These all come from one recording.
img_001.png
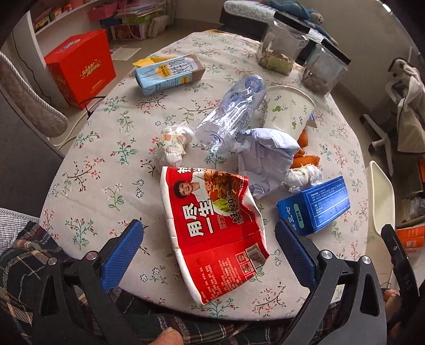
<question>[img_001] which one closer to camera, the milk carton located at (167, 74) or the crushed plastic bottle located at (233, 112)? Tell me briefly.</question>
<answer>The crushed plastic bottle.</answer>
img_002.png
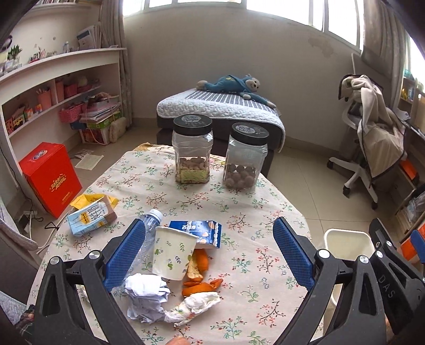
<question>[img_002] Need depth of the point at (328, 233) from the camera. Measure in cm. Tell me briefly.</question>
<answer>Looks like 32.6 cm.</answer>
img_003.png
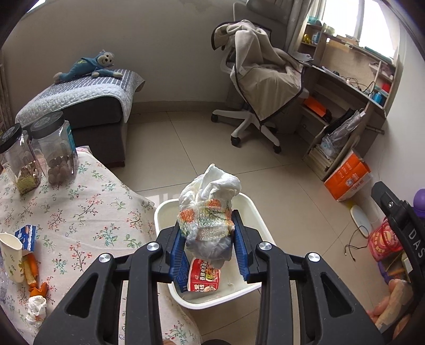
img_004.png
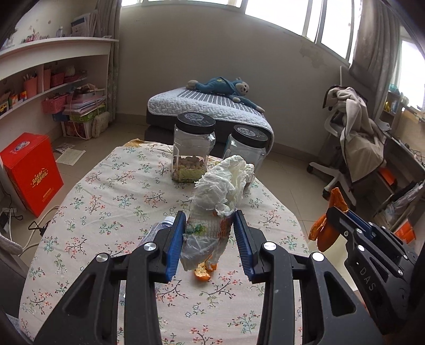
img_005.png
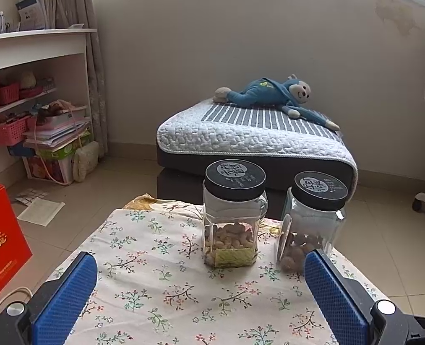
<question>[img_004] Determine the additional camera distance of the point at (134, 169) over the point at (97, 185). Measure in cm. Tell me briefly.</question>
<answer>About 7.2 cm further away.</answer>
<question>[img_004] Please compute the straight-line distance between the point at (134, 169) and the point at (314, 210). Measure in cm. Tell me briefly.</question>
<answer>approx 99.3 cm</answer>
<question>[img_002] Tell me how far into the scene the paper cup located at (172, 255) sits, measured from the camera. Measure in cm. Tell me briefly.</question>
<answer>22.1 cm or so.</answer>
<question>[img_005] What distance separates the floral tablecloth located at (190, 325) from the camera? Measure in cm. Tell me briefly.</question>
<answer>Close to 32.1 cm.</answer>
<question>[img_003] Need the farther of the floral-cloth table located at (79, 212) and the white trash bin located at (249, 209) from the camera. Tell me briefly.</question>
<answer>It would be the white trash bin.</answer>
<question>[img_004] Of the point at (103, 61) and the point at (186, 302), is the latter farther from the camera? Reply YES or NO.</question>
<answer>NO</answer>
